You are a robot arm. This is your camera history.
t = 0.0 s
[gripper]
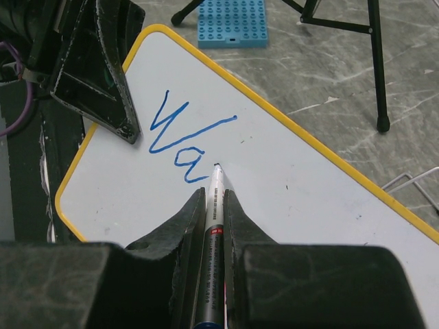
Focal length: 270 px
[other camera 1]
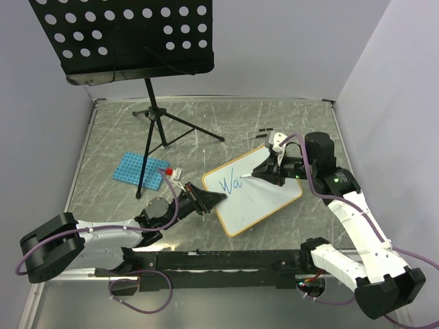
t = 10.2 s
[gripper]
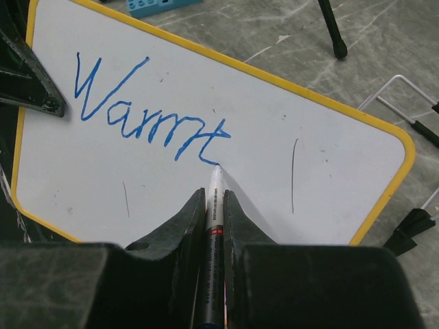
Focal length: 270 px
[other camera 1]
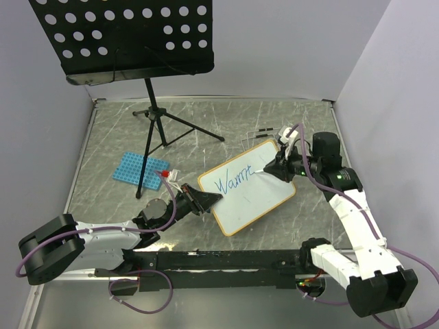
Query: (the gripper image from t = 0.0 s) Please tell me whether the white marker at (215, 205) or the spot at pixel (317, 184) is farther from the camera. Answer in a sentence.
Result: My answer is the spot at pixel (317, 184).
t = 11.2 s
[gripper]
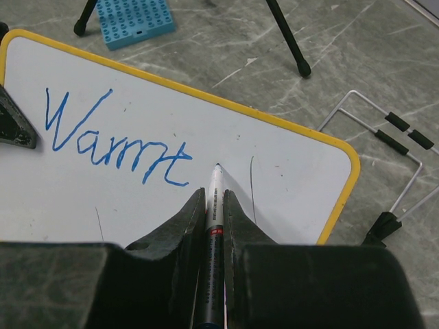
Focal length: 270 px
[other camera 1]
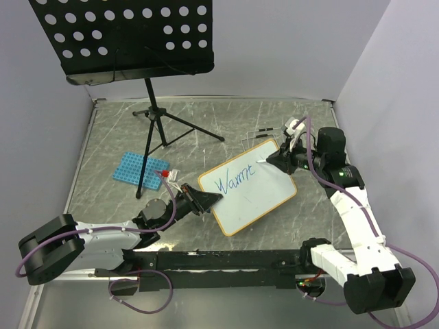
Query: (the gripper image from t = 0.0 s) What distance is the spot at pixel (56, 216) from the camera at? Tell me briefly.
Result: 39.4 cm from the camera.
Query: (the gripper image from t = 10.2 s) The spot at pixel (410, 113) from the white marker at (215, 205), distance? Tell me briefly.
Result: Close to 38.9 cm.
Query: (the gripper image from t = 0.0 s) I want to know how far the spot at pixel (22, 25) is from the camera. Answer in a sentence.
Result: Its depth is about 23.3 cm.
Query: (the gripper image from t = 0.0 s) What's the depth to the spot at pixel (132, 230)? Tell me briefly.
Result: 24.2 cm.
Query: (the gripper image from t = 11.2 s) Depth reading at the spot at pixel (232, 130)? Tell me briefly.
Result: 19.6 cm, roughly.
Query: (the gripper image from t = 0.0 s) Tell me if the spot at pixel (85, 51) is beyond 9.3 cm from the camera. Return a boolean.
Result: True
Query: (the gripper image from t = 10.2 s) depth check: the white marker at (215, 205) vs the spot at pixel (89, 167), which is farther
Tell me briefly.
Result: The spot at pixel (89, 167).
